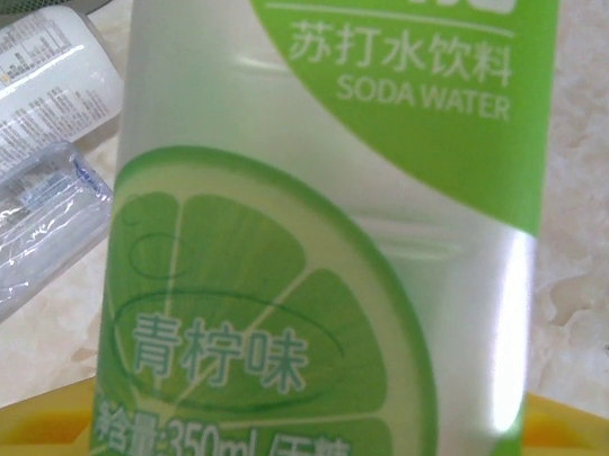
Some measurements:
1. what's the real distance the lime-green label at (331, 235) to point (591, 213)
Tell me briefly.
approx 14.3 inches
2. How far is the lime-green label at (331, 235) from me, looking through this camera? Tell me briefly.
Estimated at 1.8 inches.
3. So how far away from us is point (211, 8) in this picture? Tell me briefly.
About 1.8 inches from the camera.
4. does point (591, 213) sit closer to the lens than point (222, 258) does
Write 1 for yes and 0 for no.
0
5. How far apart, point to point, are point (63, 2) and point (546, 225)? Tell me briefly.
Straight line: 14.6 inches.
